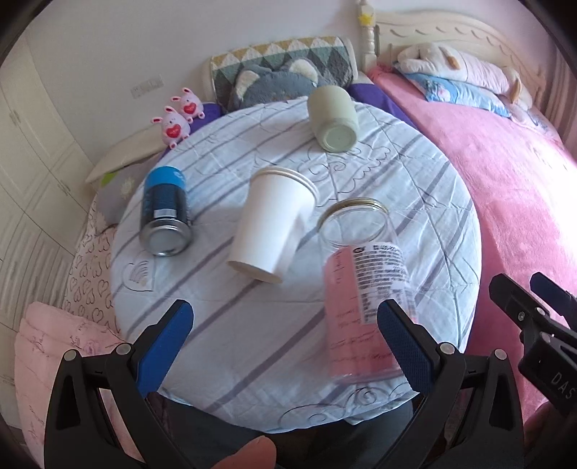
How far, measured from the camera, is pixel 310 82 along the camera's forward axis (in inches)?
29.93

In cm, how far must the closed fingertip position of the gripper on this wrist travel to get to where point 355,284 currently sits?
4.6

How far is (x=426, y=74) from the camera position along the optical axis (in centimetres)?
65.5

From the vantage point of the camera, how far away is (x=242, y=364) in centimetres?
16.9

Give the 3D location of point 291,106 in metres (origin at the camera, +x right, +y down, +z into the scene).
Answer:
(0.017, -0.277, 0.411)

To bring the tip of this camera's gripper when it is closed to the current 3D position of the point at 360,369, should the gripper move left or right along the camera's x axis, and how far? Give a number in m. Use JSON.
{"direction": "right", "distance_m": 0.044}

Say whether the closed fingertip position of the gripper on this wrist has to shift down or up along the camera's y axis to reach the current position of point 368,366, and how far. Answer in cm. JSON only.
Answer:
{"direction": "down", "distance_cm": 3.8}

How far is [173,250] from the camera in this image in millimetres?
238

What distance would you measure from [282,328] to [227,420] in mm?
109

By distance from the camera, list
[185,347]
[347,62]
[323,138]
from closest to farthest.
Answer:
1. [185,347]
2. [323,138]
3. [347,62]

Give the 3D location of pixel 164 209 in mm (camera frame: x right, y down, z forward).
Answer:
(-129, -31, 217)

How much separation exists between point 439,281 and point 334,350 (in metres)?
0.130

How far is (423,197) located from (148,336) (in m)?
0.289

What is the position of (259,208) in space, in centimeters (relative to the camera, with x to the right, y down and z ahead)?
(-2.0, -2.5, 18.8)

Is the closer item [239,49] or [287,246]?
[287,246]

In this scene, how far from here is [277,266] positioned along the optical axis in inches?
7.02

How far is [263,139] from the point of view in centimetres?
34.8

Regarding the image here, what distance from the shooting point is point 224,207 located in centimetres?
27.4

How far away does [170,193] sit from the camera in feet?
0.774

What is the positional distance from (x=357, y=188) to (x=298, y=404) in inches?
9.33

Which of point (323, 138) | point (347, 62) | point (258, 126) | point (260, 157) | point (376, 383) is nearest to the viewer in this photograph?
point (376, 383)

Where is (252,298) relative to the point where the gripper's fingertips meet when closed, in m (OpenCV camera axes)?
(-0.029, 0.022, 0.072)

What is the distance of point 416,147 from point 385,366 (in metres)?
0.320

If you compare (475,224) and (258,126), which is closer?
(475,224)

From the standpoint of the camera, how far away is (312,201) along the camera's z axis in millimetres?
207

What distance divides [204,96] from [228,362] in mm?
1167
